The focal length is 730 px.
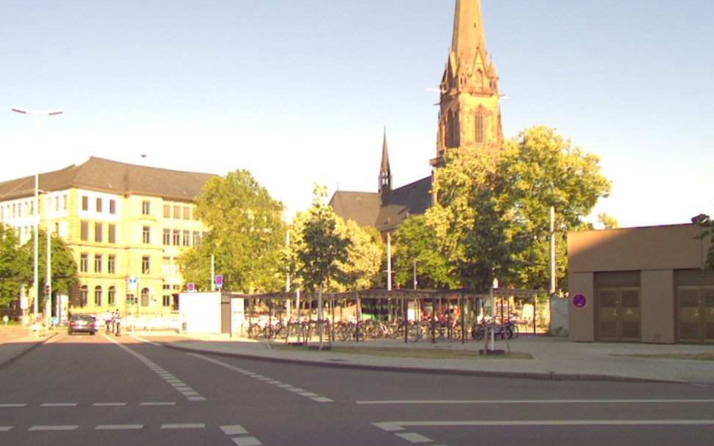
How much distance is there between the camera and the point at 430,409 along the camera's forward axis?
9.97 m

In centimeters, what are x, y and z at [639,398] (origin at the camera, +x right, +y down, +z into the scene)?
(449, 272, 1179)

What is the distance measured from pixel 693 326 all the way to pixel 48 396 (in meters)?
25.1

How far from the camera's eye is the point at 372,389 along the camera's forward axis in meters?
12.8

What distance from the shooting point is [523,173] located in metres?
76.3

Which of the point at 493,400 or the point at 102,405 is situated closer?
the point at 102,405

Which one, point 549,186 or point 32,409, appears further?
point 549,186

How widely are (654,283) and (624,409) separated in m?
20.9

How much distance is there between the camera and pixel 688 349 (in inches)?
1089

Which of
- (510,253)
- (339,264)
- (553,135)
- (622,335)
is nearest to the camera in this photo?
(510,253)

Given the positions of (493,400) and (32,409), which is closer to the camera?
(32,409)

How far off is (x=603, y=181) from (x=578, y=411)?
68.5 meters

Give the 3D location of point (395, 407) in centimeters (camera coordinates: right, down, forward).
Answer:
(53, 250, 1007)

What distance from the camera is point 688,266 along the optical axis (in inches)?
1135

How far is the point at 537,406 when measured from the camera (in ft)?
33.6

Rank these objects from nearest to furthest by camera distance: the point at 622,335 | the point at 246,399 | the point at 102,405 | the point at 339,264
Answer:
the point at 102,405 → the point at 246,399 → the point at 339,264 → the point at 622,335

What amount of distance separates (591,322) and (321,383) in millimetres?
19707

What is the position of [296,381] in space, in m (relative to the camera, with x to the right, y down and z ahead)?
(-1.20, 3.05, 14.17)

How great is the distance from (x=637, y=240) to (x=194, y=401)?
77.4ft

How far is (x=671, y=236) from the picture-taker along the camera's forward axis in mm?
29275

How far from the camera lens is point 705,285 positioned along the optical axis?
94.2 feet

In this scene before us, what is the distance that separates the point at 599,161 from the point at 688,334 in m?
52.1

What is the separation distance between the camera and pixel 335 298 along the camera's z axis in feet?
124
